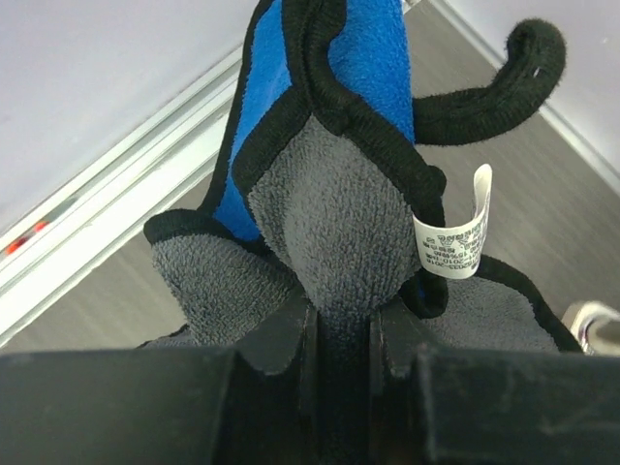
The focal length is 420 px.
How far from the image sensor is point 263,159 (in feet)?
0.416

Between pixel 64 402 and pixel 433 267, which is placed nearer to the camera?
pixel 64 402

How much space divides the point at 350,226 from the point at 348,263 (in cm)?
1.0

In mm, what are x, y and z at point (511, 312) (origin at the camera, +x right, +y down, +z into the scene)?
(65, 26, 130)

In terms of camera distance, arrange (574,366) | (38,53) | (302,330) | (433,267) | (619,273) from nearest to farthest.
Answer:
1. (574,366)
2. (302,330)
3. (433,267)
4. (38,53)
5. (619,273)

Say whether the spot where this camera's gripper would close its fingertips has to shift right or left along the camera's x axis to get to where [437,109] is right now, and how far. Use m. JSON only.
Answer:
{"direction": "right", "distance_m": 0.026}

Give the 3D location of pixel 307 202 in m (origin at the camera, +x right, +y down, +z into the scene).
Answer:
(0.000, -0.009, 0.122)

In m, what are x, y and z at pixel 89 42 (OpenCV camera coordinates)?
(-0.138, -0.120, 0.276)

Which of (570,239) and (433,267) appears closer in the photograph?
(433,267)

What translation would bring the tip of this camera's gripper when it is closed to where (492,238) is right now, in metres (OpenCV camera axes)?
(0.138, -0.014, 0.181)

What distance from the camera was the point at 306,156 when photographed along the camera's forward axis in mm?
125

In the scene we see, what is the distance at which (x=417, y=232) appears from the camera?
114 millimetres

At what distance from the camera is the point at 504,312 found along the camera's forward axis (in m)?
0.129

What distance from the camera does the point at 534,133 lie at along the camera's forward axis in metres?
0.344

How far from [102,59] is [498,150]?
1.004 ft

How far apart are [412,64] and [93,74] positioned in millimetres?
246

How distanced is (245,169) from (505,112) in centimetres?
7.7

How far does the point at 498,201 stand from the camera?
1.099 feet

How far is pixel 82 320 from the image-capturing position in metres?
0.330

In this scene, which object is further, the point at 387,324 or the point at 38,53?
the point at 38,53

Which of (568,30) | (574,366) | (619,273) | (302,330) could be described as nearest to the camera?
(574,366)

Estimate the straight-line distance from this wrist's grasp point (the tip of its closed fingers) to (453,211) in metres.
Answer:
0.215

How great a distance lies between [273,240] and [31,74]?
230 mm

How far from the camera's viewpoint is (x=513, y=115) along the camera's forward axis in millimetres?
113

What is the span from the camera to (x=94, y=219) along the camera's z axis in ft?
1.141

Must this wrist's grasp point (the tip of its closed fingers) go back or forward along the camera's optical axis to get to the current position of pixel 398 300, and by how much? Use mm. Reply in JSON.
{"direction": "back", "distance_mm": 39}

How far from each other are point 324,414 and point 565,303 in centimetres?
28.9
